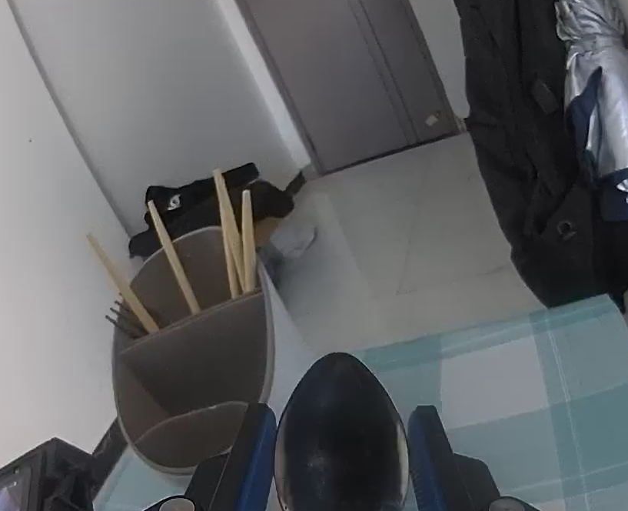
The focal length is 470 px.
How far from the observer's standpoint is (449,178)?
187.9 centimetres

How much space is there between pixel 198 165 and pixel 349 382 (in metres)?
1.88

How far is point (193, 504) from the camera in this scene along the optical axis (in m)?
0.07

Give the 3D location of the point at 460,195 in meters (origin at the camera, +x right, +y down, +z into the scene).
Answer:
(0.535, -0.224, 1.677)

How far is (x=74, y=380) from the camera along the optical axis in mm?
1117

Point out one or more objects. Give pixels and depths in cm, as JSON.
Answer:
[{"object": "dark metal spoon", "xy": [341, 454], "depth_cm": 10.3}, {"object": "hanging black coat", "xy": [524, 108], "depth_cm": 40.8}, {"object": "folded umbrella", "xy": [609, 108], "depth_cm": 31.7}, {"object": "grey door", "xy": [332, 15], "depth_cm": 226.2}, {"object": "holder", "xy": [194, 377], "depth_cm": 25.8}]

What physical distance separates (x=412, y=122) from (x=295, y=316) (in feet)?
4.90

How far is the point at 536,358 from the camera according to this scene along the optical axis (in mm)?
302

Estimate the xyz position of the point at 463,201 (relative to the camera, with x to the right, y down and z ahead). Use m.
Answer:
(0.527, -0.198, 1.626)

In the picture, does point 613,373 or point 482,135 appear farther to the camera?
point 482,135

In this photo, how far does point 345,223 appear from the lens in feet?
6.28

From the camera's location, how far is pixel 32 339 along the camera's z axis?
1042mm

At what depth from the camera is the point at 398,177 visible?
215.3 cm

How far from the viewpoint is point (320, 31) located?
232.4 cm

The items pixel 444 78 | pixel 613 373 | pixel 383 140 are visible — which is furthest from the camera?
pixel 383 140

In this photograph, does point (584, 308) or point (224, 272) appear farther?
point (584, 308)

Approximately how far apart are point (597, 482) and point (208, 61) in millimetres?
2279

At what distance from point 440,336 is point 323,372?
27.6cm
